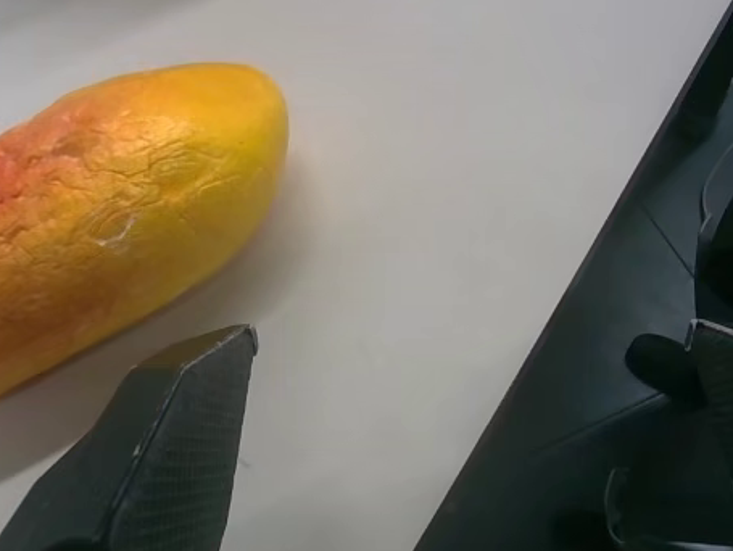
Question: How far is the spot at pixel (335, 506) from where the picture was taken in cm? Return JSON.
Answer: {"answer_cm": 12.7}

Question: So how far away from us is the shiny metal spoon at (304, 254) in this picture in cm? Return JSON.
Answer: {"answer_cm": null}

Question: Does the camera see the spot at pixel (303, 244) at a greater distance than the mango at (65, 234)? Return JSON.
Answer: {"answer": true}

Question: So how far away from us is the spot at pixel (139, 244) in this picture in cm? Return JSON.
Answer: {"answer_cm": 12.8}

